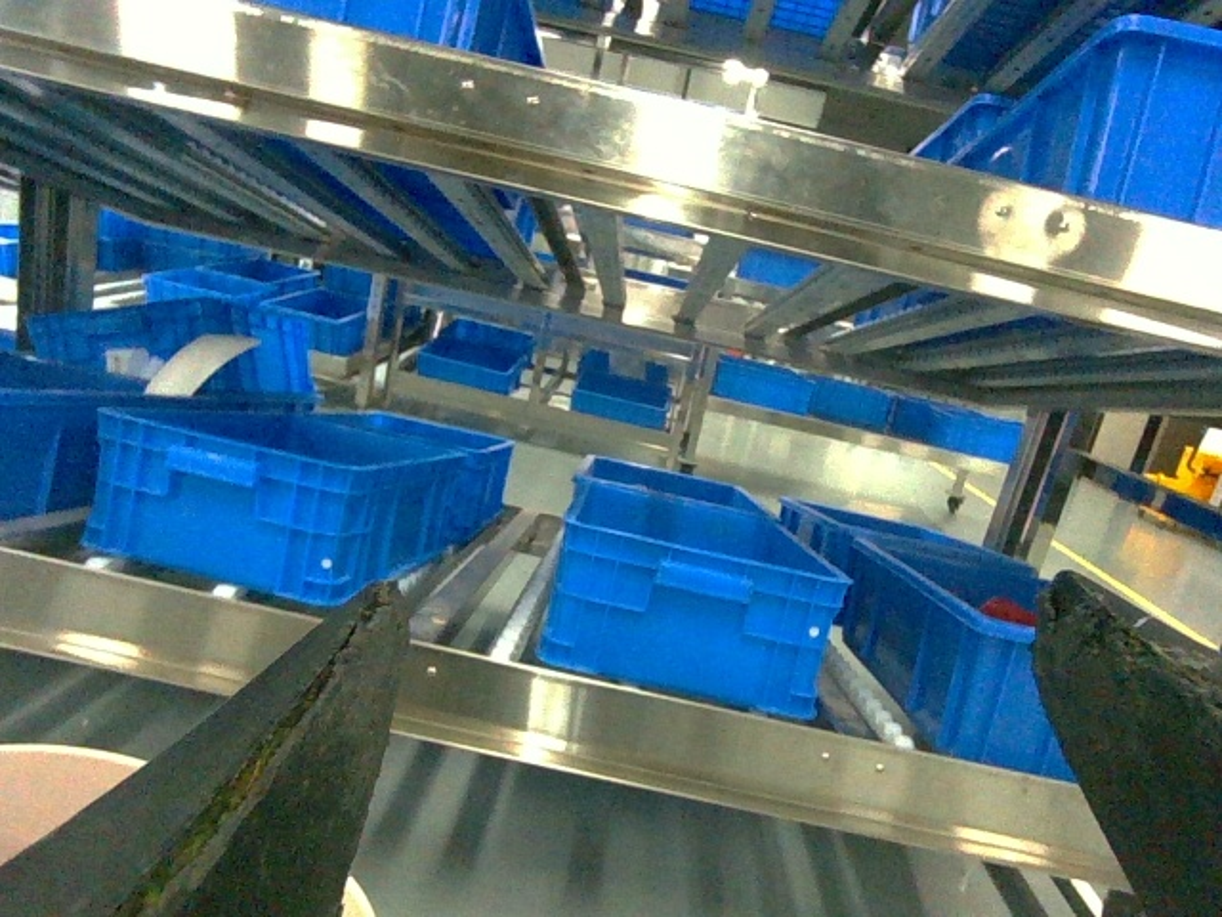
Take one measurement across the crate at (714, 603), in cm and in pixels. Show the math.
Actual size ≈ 29.2 cm
Endpoints: (558, 569), (829, 628)
Size in pixels = √((829 − 558)² + (628 − 569)²) = 277 px
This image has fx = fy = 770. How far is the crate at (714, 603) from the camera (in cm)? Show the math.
Distance = focal length × actual size / size in pixels = 770 × 29.2 / 277 = 81.2 cm
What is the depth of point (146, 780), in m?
0.068
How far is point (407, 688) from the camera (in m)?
0.731
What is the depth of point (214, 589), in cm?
87.1
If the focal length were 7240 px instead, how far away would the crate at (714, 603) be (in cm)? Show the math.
Distance = focal length × actual size / size in pixels = 7240 × 29.2 / 277 = 763.2 cm
